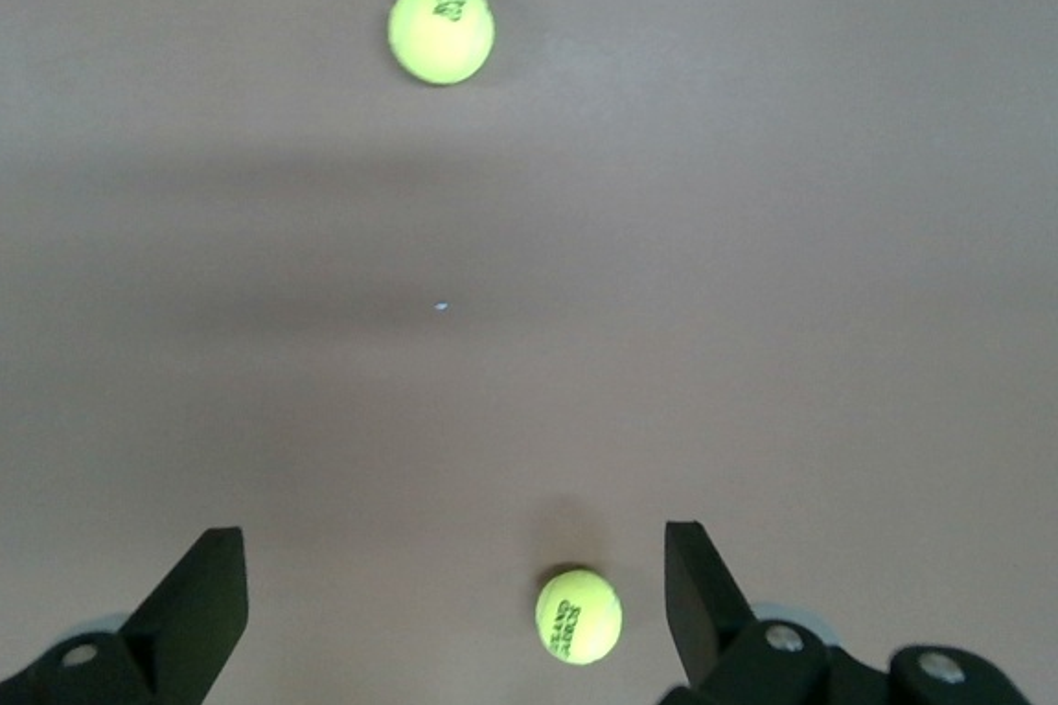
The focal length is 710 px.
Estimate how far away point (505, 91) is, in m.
0.513
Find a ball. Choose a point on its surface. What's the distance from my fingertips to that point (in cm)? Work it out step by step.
Where the fingertips would meet: pixel (456, 534), depth ≈ 16.4 cm
Ball: pixel (438, 23), depth ≈ 44.5 cm
Ahead = object depth - fingertip depth = 44.5 - 16.4 = 28.1 cm
Right of the fingertips ≈ -2.9 cm
Down from the fingertips ≈ -21.8 cm
Total distance = √(ahead² + right² + down²) = √(28.1² + (-2.9)² + (-21.8)²) = 35.7 cm
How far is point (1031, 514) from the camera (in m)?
0.603
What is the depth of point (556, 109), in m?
0.517
